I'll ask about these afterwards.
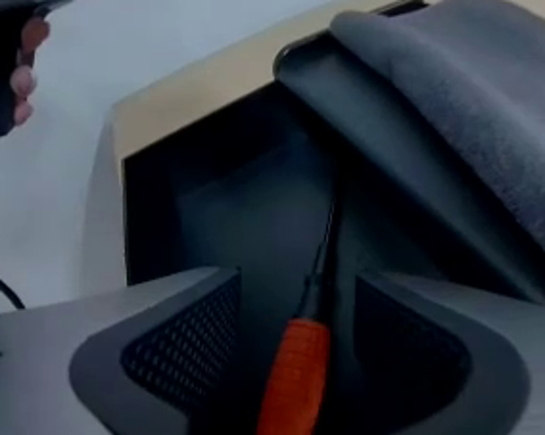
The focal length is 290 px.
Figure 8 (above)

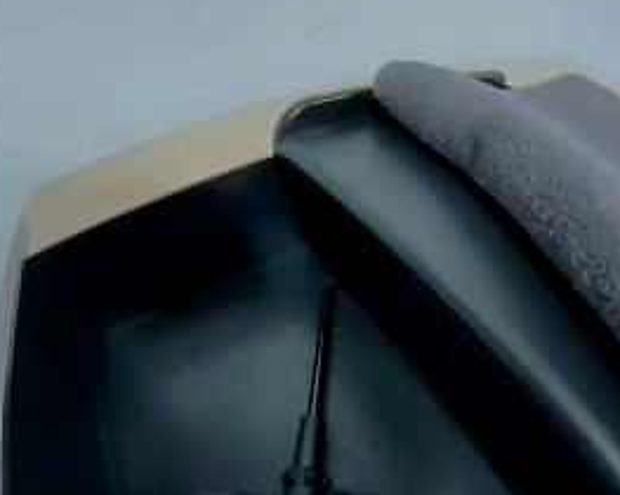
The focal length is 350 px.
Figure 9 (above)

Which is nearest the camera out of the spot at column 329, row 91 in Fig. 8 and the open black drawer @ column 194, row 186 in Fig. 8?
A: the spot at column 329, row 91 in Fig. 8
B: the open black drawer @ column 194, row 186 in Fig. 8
A

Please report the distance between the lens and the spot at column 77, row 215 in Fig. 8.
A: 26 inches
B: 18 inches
B

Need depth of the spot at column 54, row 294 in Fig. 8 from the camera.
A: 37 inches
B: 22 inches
B

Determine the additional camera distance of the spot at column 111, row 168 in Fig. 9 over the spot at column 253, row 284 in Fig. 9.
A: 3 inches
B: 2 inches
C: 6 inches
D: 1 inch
C

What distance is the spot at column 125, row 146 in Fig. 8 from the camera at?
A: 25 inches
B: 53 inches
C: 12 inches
C

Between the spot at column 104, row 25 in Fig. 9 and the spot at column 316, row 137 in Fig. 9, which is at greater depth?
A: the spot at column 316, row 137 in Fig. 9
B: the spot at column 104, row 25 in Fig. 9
B

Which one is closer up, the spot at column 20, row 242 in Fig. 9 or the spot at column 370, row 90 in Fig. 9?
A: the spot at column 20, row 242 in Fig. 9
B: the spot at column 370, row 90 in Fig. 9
B

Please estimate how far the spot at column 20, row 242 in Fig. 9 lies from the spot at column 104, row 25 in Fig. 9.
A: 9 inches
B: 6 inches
A

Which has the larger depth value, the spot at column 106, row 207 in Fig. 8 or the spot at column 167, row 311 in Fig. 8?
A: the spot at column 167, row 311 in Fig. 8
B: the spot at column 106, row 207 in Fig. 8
B

